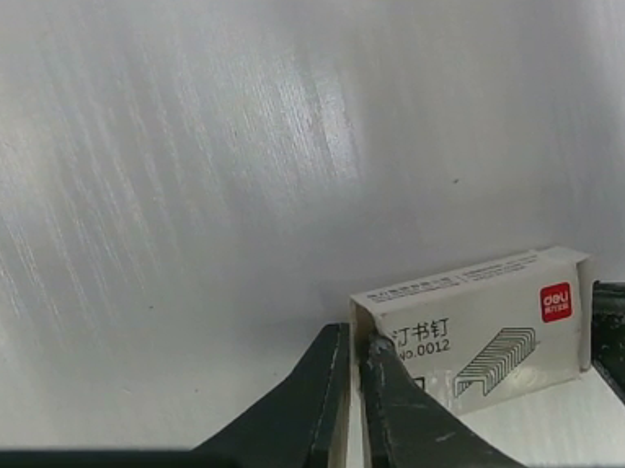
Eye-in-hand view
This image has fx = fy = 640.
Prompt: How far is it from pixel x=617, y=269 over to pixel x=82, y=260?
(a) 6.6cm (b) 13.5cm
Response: b

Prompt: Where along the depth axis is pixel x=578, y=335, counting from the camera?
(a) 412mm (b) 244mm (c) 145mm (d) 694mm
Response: c

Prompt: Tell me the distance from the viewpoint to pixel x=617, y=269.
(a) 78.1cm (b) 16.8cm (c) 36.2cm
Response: b

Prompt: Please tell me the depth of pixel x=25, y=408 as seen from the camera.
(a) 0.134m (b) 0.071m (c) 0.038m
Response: a

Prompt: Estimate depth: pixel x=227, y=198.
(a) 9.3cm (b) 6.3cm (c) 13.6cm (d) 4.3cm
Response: c

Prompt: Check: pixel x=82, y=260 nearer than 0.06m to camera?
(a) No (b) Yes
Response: a

